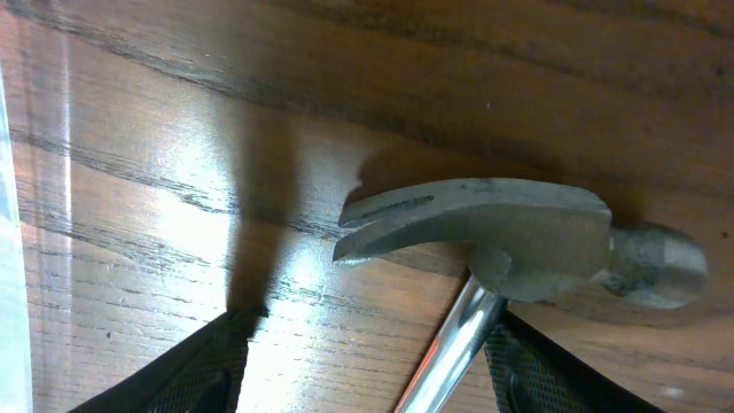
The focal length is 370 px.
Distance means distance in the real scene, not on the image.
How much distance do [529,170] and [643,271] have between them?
27mm

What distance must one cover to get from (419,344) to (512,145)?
58 millimetres

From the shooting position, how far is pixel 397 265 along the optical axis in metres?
0.086

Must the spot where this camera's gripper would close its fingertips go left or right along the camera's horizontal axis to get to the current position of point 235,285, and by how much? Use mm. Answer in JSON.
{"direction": "left", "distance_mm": 31}

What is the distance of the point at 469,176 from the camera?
7.3 cm

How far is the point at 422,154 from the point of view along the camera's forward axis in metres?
0.072

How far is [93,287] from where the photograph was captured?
9.1cm

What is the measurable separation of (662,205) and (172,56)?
9.9cm

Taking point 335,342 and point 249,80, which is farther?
point 335,342

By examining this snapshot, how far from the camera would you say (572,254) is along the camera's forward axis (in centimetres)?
6.4

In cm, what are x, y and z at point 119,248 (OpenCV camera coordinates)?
(-5.6, 1.0, 8.4)

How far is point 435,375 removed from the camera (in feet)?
0.318

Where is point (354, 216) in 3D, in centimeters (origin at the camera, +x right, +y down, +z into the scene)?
(-0.2, 0.2, 7.5)

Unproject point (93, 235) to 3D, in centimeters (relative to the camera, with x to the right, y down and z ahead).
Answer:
(-6.1, 0.7, 8.3)

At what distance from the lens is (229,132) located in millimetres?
70

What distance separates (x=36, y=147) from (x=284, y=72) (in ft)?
0.173

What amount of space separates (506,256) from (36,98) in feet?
0.296

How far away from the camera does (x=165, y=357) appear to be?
6.9cm

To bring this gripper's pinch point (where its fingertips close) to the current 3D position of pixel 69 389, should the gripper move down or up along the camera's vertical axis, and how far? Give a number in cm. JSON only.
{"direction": "down", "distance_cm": 2.1}

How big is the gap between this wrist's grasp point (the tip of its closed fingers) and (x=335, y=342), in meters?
0.009

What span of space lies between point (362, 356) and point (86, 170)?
0.079 metres

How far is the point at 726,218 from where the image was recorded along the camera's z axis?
0.078m

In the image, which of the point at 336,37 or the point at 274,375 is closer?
the point at 336,37

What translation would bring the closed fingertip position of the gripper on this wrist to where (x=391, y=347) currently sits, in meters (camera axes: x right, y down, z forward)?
(0.008, 0.003, 0.005)
